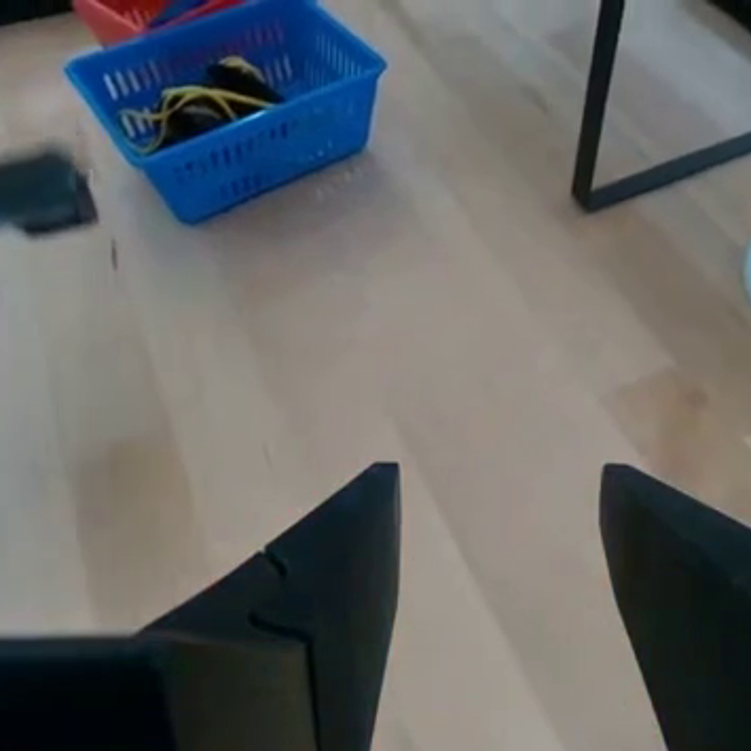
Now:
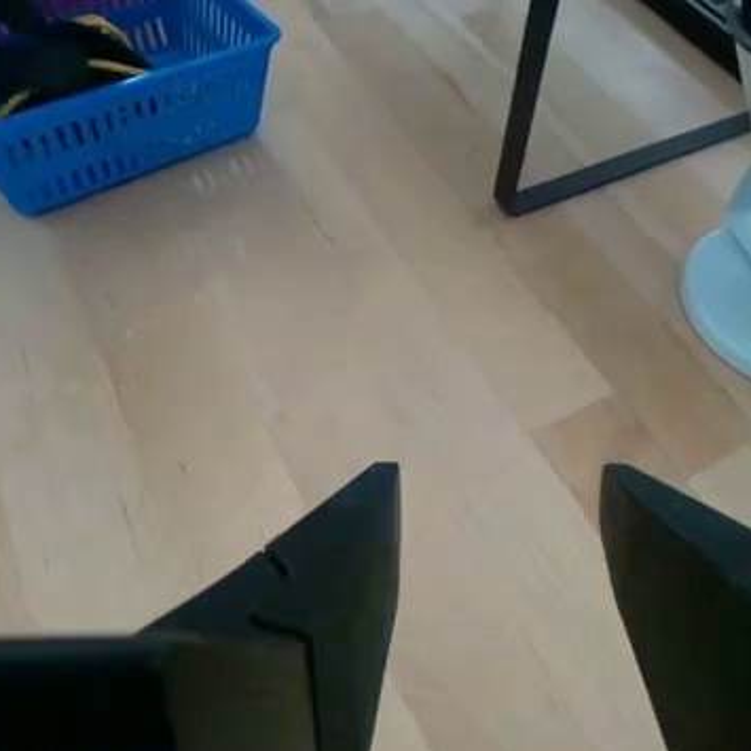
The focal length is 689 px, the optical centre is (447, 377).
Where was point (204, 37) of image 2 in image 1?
[322, 69]
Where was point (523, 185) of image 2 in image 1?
[597, 183]
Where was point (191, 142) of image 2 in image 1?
[314, 159]
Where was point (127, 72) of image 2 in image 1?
[261, 105]
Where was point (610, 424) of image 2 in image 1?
[673, 390]
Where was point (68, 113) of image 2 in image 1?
[220, 139]
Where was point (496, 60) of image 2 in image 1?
[577, 73]
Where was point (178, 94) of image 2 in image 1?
[304, 119]
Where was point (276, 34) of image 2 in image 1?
[382, 65]
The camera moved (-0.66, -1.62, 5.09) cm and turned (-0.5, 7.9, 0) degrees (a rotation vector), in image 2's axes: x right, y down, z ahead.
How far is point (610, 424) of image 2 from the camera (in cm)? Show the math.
In image 1: (673, 390)
Lens distortion: small
With the camera's turn undone = (673, 390) rotated by (0.5, -7.9, 0) degrees = (572, 384)
Parallax in y = 384 - 424 = -40 px
Pixels from centre = 384 - 377 = 7 px
Depth = (focal length * move down - pixels from centre * move ahead) / parallax = (689 * (-1.62) - 7 * 5.09) / (-40) = (-1116.18 - 35.63) / (-40) = -1151.81 / (-40) = 28.8 cm
